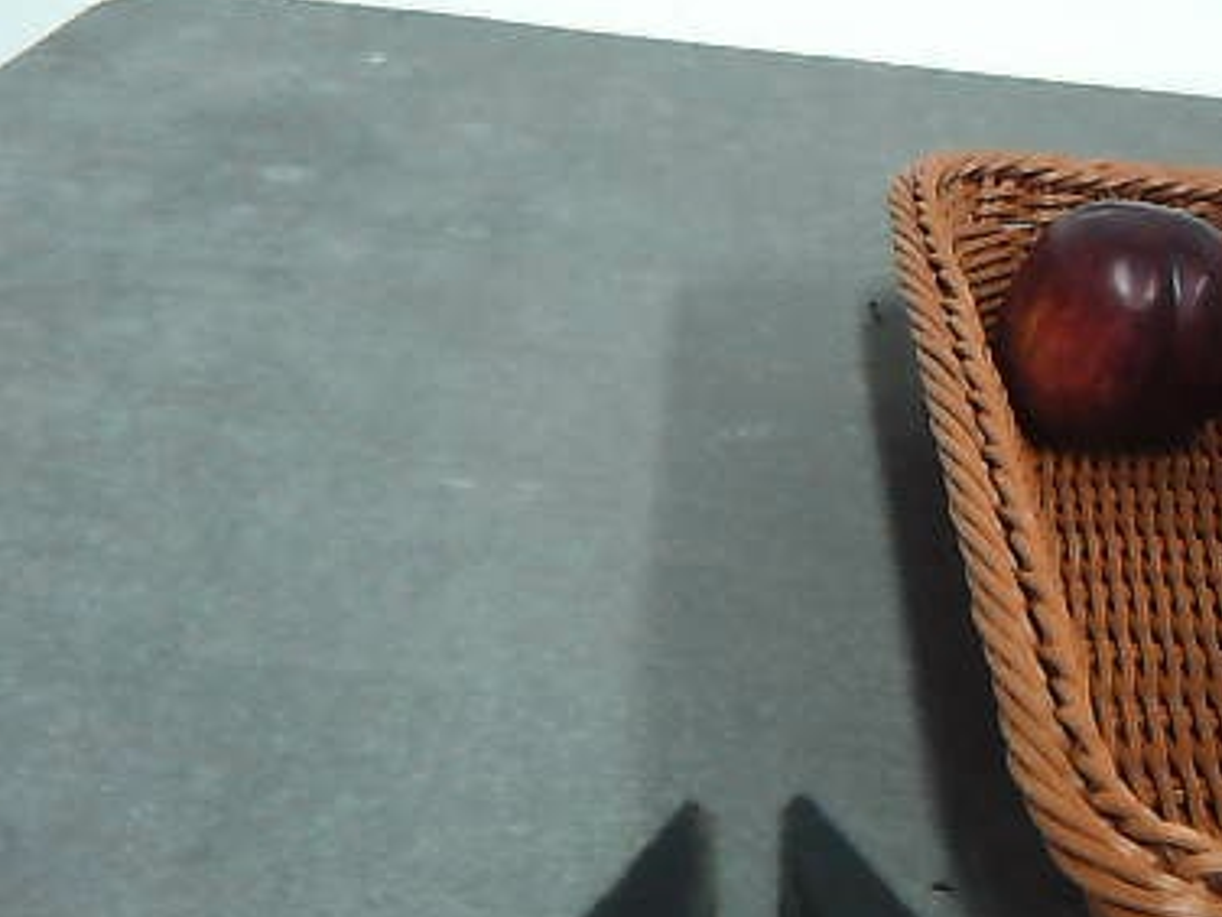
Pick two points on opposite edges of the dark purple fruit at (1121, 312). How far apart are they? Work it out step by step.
Physical size ≈ 6.4 cm
Opposite edges: (1121, 203), (1121, 447)
Apparent size = 447 − 203 = 244 px
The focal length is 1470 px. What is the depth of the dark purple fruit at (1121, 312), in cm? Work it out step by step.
Distance = focal length × physical size / apparent size = 1470 × 6.4 / 244 = 38.6 cm
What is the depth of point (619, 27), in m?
0.70
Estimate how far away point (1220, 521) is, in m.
0.37
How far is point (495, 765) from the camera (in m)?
0.29
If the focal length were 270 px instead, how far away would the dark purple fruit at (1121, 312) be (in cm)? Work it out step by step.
Distance = focal length × physical size / apparent size = 270 × 6.4 / 244 = 7.1 cm
